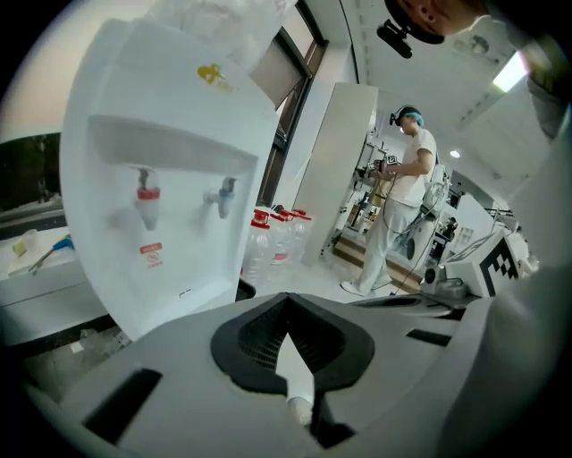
**Can you tell me whether the blue tap located at (x=223, y=193) or pixel (x=195, y=146) is closer to the camera? Answer in a sentence.**
Comparing the blue tap located at (x=223, y=193) and pixel (x=195, y=146), the smaller distance from the camera belongs to pixel (x=195, y=146).

**dist the blue tap located at (x=223, y=193) to the white cabinet door located at (x=174, y=287)? Answer in a sentence.**
The segment joining the blue tap located at (x=223, y=193) and the white cabinet door located at (x=174, y=287) has a length of 220 mm.

**Is pixel (x=222, y=152) nearer the camera than pixel (x=187, y=231) is? (Y/N)**
Y

**Please compare the white cabinet door located at (x=174, y=287) and pixel (x=291, y=269) and say which is nearer to the camera. Answer in a sentence.**
Comparing the white cabinet door located at (x=174, y=287) and pixel (x=291, y=269), the smaller distance from the camera belongs to the white cabinet door located at (x=174, y=287).

**Give me the depth of pixel (x=250, y=208). Answer in a sentence.**
Pixel (x=250, y=208) appears at a camera distance of 290 mm.

**Give me the range from the camera to pixel (x=395, y=259). Answer in a sentence.**
Pixel (x=395, y=259) has a depth from the camera of 1742 mm.

**Along the viewing direction, how far away is pixel (x=391, y=263)? Answer in a sentence.**
The estimated depth of pixel (x=391, y=263) from the camera is 1690 mm.

